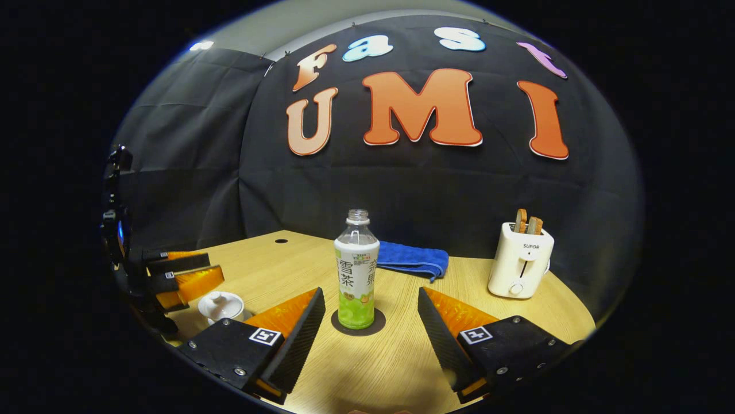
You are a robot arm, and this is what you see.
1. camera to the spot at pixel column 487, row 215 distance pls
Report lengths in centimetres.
About 42.4 centimetres.
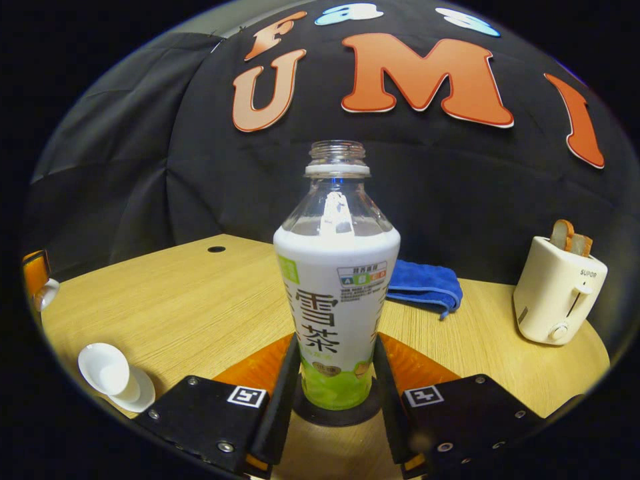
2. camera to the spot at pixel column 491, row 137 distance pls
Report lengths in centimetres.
About 24.2 centimetres.
